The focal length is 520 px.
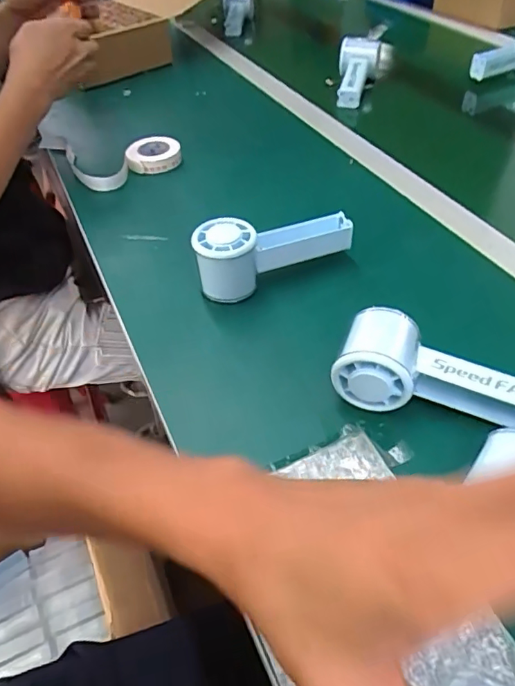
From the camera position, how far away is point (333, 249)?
0.500m

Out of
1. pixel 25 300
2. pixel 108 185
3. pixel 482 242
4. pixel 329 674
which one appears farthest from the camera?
pixel 25 300

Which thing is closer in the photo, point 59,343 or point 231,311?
point 231,311

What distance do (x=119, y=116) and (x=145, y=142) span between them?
0.138m

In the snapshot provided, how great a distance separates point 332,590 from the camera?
6.55 inches

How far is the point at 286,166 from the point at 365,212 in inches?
7.47

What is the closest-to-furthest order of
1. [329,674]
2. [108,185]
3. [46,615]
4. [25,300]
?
[329,674] < [108,185] < [25,300] < [46,615]

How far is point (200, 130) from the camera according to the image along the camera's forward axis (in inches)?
29.51

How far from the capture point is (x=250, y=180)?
28.47 inches

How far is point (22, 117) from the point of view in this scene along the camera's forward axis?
58.7 centimetres

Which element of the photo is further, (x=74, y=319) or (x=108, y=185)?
(x=74, y=319)

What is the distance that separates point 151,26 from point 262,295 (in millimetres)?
677

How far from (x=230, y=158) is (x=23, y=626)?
2.731 feet

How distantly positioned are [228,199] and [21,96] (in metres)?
0.275

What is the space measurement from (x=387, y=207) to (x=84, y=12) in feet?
1.562

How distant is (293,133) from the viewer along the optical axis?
71.6 centimetres

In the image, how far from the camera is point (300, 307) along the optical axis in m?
0.505

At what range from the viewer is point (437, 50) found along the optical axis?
1.079 metres

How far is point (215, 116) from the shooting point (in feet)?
2.504

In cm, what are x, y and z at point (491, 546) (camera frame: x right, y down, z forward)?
(6.4, 5.6, 14.1)

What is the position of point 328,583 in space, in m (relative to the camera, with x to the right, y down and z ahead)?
(0.023, 0.078, 0.168)

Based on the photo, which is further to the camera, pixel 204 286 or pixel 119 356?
pixel 119 356

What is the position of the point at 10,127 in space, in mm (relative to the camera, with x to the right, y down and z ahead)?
(-277, -242, 577)
